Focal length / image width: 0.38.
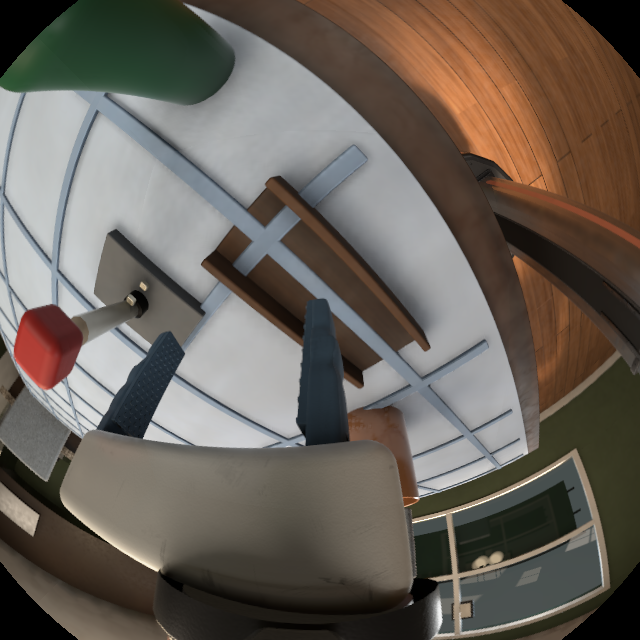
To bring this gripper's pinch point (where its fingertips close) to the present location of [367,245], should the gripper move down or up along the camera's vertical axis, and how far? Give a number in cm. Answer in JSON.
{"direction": "up", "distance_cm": 5.8}

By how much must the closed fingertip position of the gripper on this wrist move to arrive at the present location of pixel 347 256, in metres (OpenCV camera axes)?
(0.025, -0.043, 0.029)

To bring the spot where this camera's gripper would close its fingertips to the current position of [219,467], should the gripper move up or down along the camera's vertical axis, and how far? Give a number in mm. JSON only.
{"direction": "down", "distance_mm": 39}

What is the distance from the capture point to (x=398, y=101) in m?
0.120

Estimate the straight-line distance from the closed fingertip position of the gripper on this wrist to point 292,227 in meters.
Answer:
0.081

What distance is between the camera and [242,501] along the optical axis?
0.135 feet

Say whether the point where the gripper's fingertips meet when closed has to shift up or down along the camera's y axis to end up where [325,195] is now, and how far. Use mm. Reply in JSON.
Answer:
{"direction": "up", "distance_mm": 88}

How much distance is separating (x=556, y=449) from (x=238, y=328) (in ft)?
10.884

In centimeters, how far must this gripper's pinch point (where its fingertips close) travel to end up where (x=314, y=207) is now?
8.9

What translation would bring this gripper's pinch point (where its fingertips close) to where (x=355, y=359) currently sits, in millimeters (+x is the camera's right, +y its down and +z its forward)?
(43, 44, 119)

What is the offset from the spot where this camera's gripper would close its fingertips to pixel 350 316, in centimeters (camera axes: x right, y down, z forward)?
(3.3, -0.1, 8.3)

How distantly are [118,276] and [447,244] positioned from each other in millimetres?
324

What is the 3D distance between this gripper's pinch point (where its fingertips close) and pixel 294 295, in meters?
0.080

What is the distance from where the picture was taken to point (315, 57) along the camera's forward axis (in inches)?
3.97

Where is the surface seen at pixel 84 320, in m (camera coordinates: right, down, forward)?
(-0.148, 0.000, 0.100)

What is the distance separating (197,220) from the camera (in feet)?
0.574

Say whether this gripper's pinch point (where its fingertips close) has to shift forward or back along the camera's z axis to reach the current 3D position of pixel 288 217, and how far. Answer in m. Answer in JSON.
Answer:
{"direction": "forward", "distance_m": 0.032}

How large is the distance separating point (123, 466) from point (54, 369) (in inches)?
2.60

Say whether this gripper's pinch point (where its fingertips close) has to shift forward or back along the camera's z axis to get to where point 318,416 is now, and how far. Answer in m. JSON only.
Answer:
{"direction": "back", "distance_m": 0.068}

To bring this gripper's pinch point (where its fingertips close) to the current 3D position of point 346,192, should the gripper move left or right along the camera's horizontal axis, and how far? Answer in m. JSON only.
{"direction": "right", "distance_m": 0.025}
